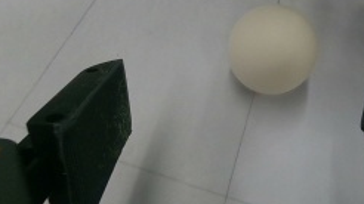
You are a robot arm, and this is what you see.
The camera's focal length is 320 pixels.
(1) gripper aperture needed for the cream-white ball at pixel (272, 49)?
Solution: 3.7 cm
